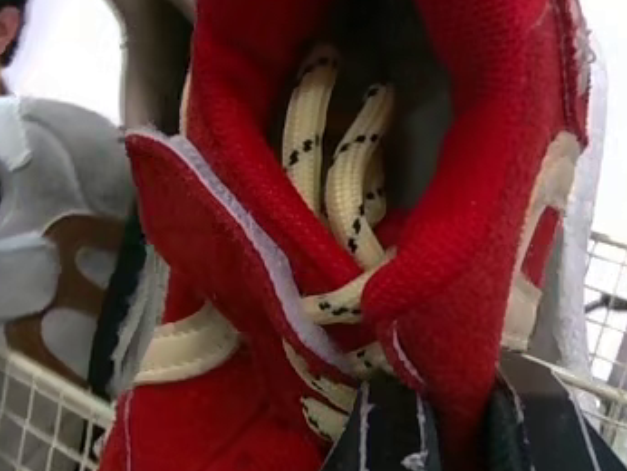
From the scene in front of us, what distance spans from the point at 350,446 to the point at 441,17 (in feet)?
0.148

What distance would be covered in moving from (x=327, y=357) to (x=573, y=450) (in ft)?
0.103

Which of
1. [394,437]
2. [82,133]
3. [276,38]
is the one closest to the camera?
[394,437]

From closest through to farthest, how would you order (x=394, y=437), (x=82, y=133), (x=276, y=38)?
(x=394, y=437) → (x=276, y=38) → (x=82, y=133)

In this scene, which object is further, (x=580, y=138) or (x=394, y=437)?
(x=580, y=138)

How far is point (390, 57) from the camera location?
0.316 feet

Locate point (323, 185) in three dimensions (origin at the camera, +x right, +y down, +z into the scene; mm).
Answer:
(1, -6, 97)

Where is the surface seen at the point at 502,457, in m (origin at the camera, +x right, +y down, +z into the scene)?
(0.019, 0.023, 0.070)

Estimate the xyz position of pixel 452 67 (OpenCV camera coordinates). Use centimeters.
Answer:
(1.5, -1.8, 7.8)

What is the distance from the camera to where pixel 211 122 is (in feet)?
0.311

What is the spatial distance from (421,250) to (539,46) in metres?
0.026

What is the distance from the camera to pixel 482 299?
0.245 feet

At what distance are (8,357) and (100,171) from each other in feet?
0.216

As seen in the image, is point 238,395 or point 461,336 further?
point 238,395

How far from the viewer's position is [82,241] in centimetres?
23.9

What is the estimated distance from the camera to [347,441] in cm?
7.1

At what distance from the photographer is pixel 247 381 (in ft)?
0.367

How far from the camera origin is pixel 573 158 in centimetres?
9.5

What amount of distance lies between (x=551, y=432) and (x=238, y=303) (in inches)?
1.87

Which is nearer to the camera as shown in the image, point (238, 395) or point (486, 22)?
point (486, 22)

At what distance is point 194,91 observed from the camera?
0.098m

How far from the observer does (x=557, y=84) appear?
0.271 feet

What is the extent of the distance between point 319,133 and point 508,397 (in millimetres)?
43
